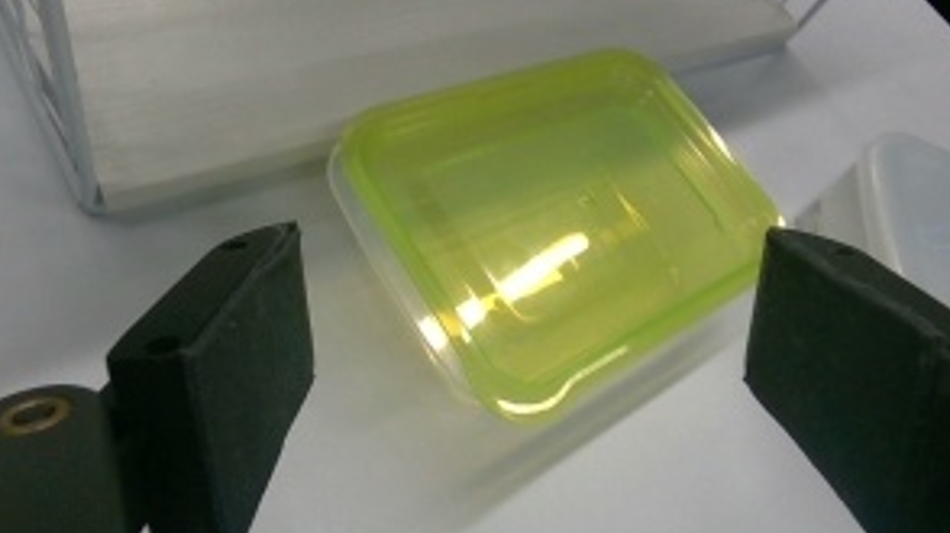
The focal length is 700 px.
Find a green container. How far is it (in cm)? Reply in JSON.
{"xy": [550, 208], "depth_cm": 27.3}
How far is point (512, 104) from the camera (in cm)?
25.7
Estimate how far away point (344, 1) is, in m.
0.294
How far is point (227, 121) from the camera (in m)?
0.245
